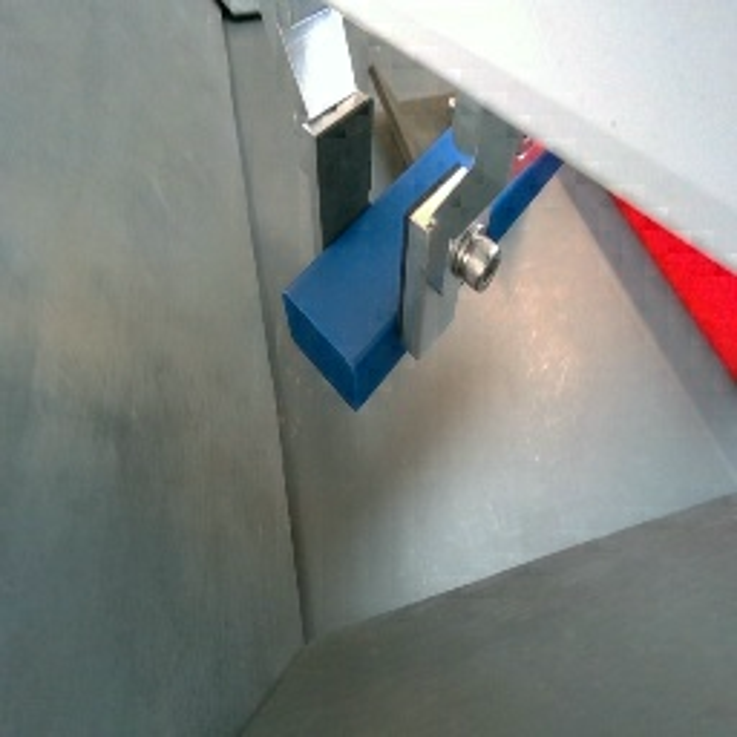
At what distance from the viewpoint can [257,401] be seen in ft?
0.834

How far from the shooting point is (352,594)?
0.741 ft

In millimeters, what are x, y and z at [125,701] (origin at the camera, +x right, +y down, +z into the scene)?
(-77, 82, 145)

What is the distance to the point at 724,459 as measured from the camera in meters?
0.260

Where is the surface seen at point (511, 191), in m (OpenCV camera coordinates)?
(0.055, -0.048, 0.162)

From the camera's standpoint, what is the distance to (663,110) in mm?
56

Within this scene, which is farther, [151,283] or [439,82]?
[439,82]

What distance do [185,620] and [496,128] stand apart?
16.6 centimetres

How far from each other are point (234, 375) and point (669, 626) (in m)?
0.215

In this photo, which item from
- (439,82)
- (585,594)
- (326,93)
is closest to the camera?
(326,93)

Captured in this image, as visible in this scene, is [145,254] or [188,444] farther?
[145,254]

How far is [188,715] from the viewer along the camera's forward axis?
0.158 m

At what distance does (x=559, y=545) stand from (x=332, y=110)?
201 millimetres

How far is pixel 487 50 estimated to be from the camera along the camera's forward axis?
2.70 inches

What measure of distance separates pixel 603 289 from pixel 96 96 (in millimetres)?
350

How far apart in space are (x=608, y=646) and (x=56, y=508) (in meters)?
0.203

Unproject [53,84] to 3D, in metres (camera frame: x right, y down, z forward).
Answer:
(-0.172, -0.119, 0.250)

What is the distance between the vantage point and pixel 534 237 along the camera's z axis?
0.344 meters

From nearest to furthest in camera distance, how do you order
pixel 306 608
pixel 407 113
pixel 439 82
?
pixel 306 608, pixel 407 113, pixel 439 82

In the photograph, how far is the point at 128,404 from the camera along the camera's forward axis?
0.194 meters

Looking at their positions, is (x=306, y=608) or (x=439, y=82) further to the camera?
(x=439, y=82)

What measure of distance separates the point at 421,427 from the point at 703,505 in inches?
6.15

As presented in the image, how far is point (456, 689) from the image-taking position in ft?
0.533
